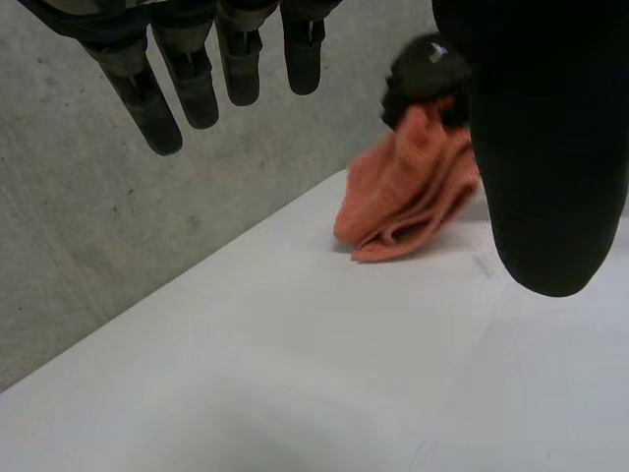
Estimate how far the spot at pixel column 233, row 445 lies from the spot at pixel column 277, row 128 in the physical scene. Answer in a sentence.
The spot at pixel column 277, row 128 and the spot at pixel column 233, row 445 are 688 mm apart.

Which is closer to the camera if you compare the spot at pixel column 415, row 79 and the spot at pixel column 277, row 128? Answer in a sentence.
Of the spot at pixel column 415, row 79 and the spot at pixel column 277, row 128, the camera is closer to the spot at pixel column 415, row 79.

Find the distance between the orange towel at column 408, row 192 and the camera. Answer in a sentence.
The z-distance from the camera to the orange towel at column 408, row 192 is 440 mm.

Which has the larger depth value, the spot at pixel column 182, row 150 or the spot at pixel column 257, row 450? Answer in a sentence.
In this photo, of the spot at pixel column 182, row 150 and the spot at pixel column 257, row 450, the more distant one is the spot at pixel column 182, row 150.

